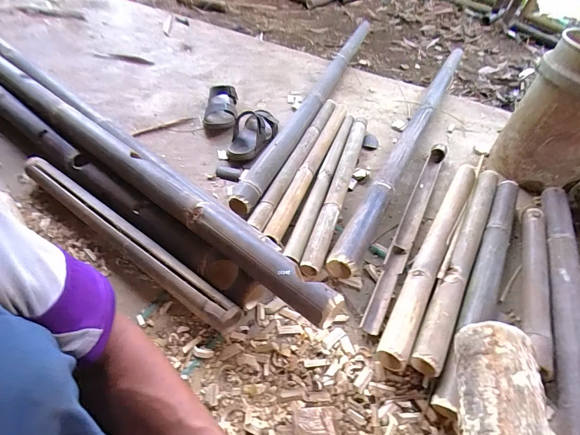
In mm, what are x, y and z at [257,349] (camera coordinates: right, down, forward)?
(-59, 244, 575)

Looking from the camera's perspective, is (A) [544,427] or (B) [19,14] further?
(B) [19,14]

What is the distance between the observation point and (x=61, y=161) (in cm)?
75.8

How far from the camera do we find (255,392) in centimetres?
53.0

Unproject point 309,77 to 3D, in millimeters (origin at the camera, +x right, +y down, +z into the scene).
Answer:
(78, -571, 1273)

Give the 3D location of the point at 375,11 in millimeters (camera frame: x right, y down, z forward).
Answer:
(600, -1445, 2186)

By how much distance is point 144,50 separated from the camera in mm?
1246

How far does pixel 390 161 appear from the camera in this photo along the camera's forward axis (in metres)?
0.87

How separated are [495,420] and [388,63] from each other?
6.547 ft

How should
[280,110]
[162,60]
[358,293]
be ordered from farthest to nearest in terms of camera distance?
1. [162,60]
2. [280,110]
3. [358,293]

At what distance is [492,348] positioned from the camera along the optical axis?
25.9cm

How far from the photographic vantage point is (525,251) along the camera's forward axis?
2.488ft

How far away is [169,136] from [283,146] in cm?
35.7

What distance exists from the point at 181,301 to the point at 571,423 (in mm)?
692

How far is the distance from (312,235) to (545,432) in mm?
501

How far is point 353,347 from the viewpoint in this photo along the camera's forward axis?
59.5cm

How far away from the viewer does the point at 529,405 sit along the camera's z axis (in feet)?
0.74

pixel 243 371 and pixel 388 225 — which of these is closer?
pixel 243 371

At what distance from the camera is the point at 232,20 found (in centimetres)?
184.1

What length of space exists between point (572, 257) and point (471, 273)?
0.849ft

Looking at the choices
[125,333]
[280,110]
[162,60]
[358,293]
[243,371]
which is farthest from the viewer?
[162,60]

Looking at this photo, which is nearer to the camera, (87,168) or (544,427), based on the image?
(544,427)

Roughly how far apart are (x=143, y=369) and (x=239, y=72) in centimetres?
118.2
